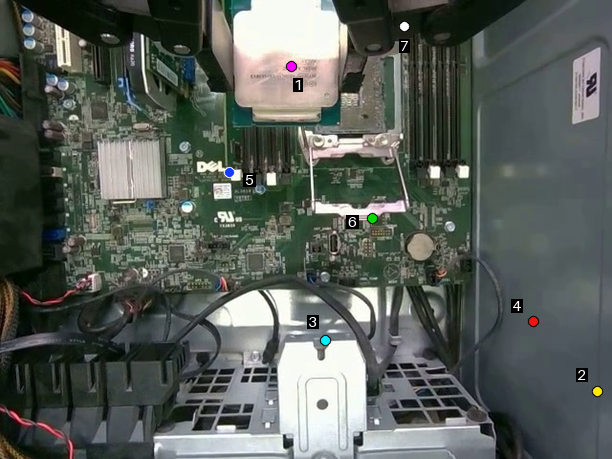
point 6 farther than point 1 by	128 millimetres.
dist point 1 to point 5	137 millimetres.
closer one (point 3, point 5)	Point 3.
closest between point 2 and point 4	Point 2.
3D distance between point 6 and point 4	120 millimetres.
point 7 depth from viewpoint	104 millimetres.
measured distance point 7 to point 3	156 millimetres.
